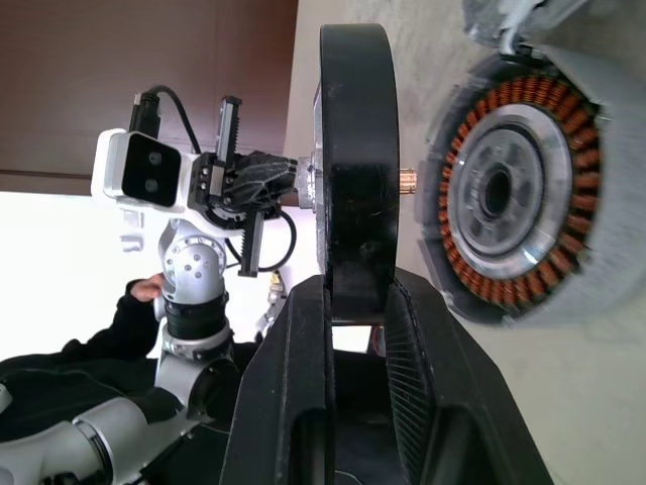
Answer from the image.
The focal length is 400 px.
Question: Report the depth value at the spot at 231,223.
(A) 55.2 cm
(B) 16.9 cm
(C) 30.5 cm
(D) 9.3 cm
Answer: C

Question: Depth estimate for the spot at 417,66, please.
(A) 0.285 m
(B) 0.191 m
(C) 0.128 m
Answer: A

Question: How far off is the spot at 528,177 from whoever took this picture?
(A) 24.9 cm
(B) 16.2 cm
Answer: B

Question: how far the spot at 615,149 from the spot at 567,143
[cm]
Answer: 1.7 cm.

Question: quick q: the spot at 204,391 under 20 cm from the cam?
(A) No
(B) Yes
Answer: A

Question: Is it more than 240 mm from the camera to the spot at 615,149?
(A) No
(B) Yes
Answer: A

